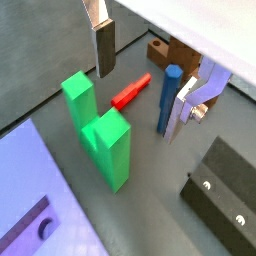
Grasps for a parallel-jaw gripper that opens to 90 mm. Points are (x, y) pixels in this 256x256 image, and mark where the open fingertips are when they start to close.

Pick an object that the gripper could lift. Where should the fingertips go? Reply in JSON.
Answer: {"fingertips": [[72, 131], [107, 106]]}

